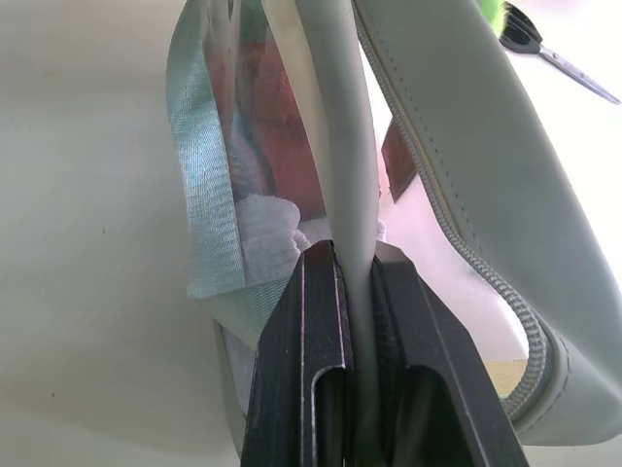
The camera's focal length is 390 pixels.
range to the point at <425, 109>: 9.6 centimeters
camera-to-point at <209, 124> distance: 13.7 centimeters
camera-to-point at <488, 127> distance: 9.5 centimeters
